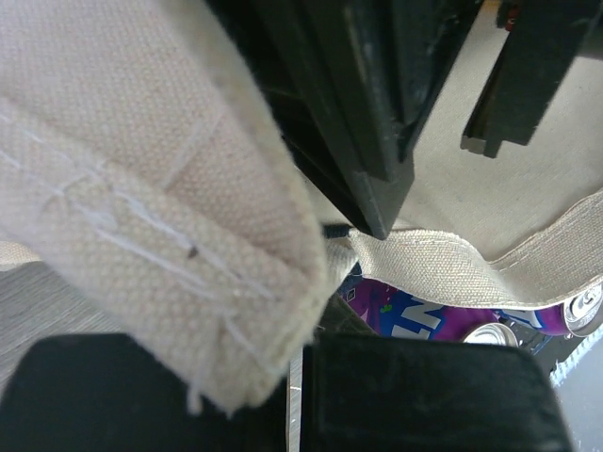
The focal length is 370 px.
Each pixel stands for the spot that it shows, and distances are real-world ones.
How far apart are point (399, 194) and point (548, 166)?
117 mm

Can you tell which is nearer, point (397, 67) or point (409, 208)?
point (397, 67)

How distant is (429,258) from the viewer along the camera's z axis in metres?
0.136

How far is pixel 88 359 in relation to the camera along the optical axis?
3.4 cm

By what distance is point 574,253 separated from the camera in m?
0.158

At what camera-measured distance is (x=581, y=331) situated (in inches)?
9.31

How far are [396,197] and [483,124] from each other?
2.8cm

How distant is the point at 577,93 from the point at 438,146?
0.068m

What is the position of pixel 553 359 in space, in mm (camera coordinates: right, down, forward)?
(285, 149, 412)

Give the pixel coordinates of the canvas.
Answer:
(160, 217)

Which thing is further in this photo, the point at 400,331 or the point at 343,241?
the point at 400,331

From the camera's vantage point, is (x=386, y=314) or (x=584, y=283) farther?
(x=386, y=314)

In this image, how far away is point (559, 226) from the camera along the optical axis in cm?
16.3

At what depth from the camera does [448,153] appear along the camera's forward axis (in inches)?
6.92

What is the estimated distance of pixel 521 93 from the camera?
0.068 metres

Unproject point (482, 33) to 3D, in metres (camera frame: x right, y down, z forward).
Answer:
(0.084, -0.090, 0.168)

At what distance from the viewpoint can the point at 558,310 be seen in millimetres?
221

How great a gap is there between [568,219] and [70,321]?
0.266 m

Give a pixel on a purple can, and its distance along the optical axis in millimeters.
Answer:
[424, 316], 206 millimeters
